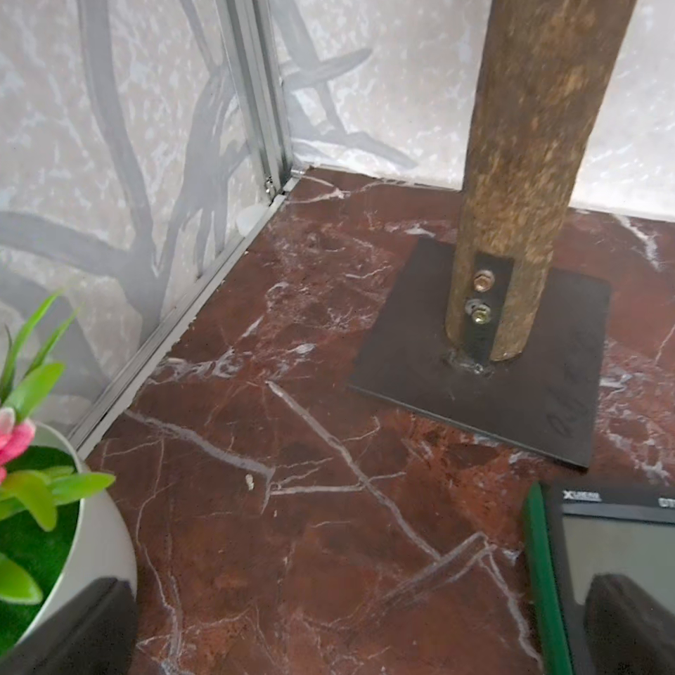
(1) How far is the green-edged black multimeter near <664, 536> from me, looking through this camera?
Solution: 0.203 meters
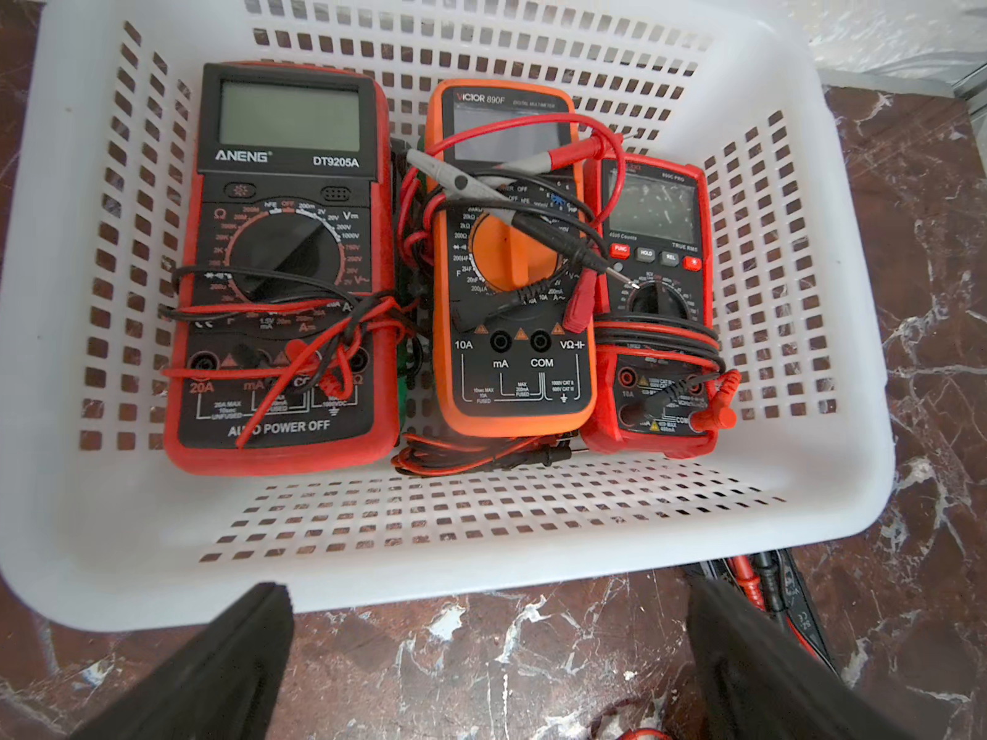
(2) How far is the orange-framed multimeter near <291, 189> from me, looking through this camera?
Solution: 0.187 meters
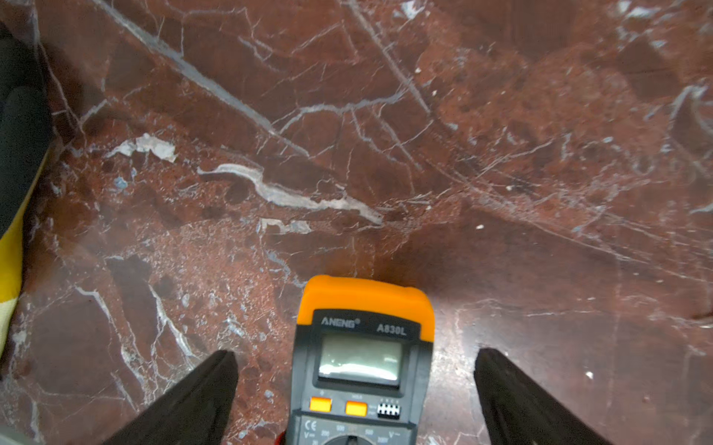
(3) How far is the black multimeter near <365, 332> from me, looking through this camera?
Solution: 0.119 meters
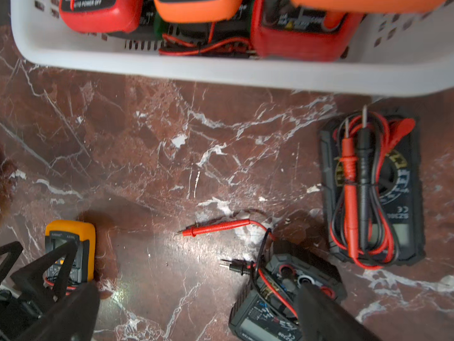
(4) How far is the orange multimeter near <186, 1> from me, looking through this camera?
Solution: 0.164 meters
